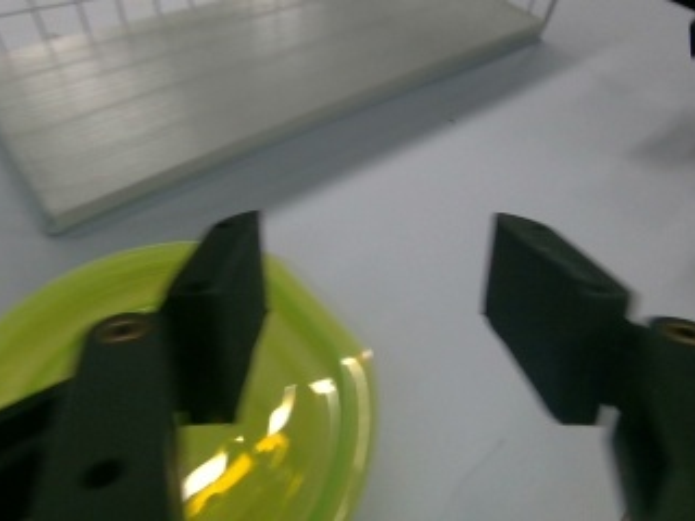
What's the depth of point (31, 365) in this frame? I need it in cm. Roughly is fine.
18
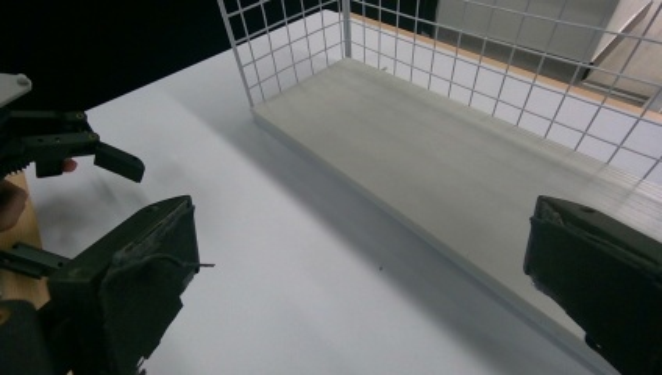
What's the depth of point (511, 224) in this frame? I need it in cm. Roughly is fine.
25
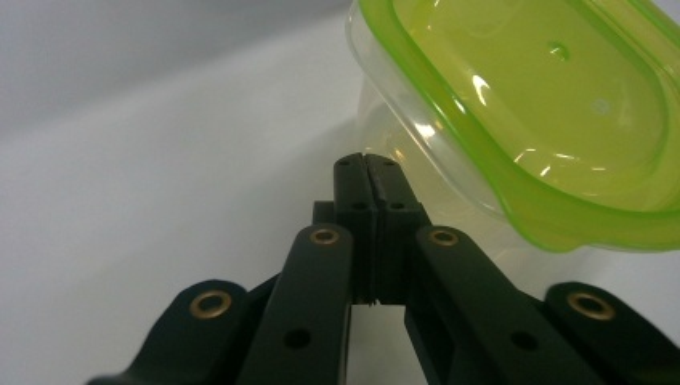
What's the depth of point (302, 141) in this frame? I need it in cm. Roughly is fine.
13
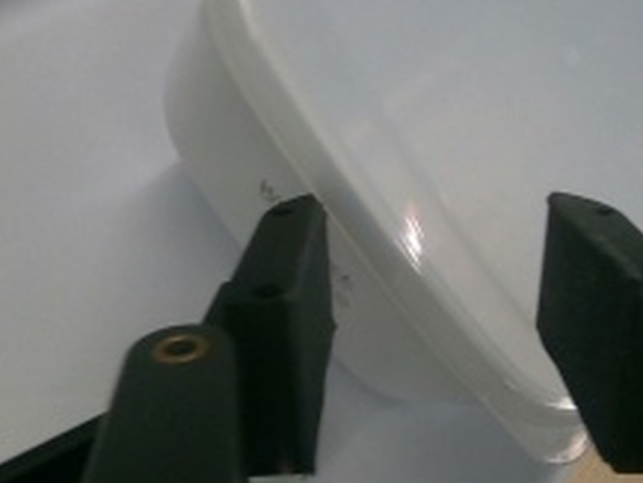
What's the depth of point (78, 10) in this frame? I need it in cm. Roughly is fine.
19
